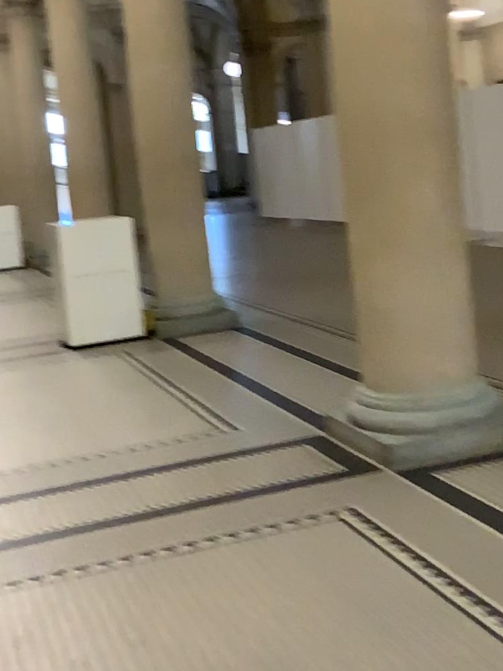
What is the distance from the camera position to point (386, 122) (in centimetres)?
459

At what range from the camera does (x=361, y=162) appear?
468 cm

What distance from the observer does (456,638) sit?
309cm

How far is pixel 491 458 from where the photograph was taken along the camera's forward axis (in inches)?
179

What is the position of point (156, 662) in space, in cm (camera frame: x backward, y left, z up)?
(-311, 27, -91)

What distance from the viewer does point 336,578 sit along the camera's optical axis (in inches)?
141

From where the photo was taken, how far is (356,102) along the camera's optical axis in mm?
4612

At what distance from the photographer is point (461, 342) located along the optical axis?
15.6ft

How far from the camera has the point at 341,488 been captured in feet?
14.5

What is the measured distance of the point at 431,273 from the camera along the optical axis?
467 centimetres
